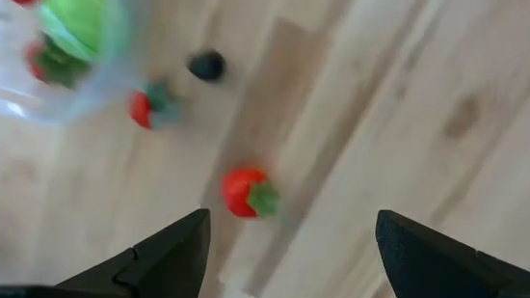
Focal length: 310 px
Prompt: Which way, left or right in the camera's view, would the small strawberry @ x=150, y=105 move if kicked on the side turned away from the big strawberry @ x=249, y=192?
Response: Right

Prompt: Using only one horizontal arrow key, which one, right or left, walks a crosshair from the small strawberry @ x=150, y=105 onto the big strawberry @ x=249, y=192?
Response: Right

